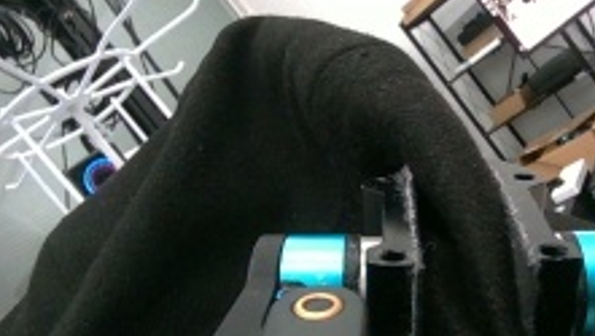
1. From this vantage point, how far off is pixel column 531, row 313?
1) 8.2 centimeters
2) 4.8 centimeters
1) 8.2 centimeters
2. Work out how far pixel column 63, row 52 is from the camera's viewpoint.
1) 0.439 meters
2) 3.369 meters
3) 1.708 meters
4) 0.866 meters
3) 1.708 meters
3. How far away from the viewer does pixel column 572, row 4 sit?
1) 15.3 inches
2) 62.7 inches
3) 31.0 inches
2) 62.7 inches
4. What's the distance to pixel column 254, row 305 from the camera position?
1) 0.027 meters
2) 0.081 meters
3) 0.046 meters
2) 0.081 meters
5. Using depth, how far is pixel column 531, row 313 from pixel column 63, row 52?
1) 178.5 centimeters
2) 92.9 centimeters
1) 178.5 centimeters
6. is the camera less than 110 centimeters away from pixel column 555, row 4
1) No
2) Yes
1) No
